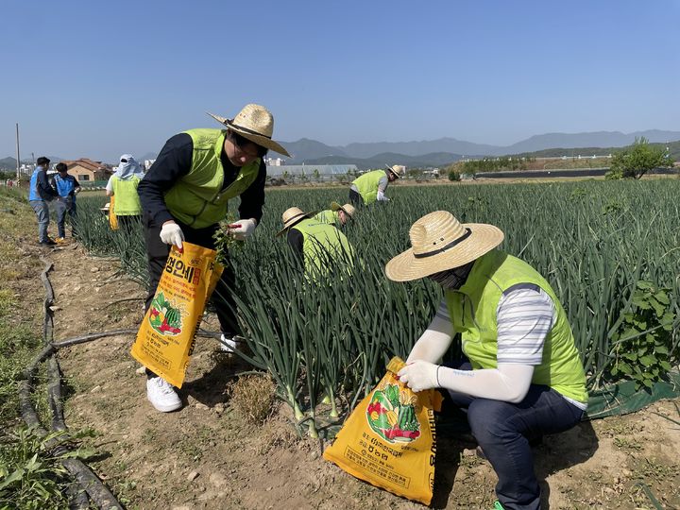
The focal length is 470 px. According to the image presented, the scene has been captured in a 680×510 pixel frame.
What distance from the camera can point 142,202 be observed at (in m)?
1.97

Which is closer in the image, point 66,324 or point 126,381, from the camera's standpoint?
point 126,381

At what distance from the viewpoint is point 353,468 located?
1.44m

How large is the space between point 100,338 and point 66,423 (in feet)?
3.31

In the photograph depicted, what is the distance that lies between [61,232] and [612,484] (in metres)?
7.78

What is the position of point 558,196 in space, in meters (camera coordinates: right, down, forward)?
(2.84, -0.75, 6.09)

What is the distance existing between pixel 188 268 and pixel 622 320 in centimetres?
166

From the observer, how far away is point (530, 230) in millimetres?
2842

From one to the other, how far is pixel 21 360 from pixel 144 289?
1369mm

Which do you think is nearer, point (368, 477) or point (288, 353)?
point (368, 477)

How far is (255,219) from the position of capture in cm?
241

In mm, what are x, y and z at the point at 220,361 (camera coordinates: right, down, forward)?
(-611, 543, 2400)

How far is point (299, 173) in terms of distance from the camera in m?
65.5

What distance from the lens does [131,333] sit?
294 cm

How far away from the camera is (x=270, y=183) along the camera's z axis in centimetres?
3797

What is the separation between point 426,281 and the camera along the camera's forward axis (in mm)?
1759

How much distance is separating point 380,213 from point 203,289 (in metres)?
2.27

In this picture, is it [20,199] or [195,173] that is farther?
[20,199]

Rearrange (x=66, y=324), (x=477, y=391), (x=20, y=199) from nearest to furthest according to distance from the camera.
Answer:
(x=477, y=391) → (x=66, y=324) → (x=20, y=199)

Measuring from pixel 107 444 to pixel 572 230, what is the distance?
8.98 feet

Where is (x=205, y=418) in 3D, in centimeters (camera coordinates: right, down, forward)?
(-56, 68, 196)

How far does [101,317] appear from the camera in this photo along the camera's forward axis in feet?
10.9

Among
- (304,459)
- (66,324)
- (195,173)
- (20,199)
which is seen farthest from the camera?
(20,199)
